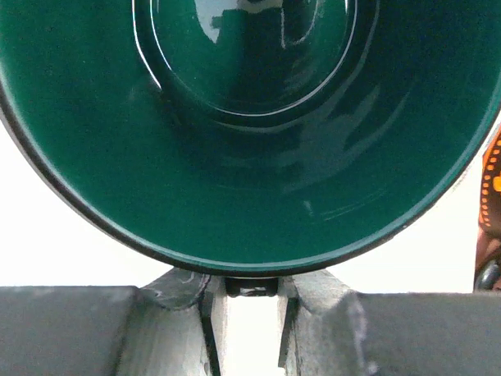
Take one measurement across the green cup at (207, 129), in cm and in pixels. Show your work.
Real size ≈ 9.6 cm
Edges: (8, 129), (489, 129)
Apparent size = 489 - 8 = 481 px
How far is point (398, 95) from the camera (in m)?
0.10
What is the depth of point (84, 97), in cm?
9.2
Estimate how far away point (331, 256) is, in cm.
7.5
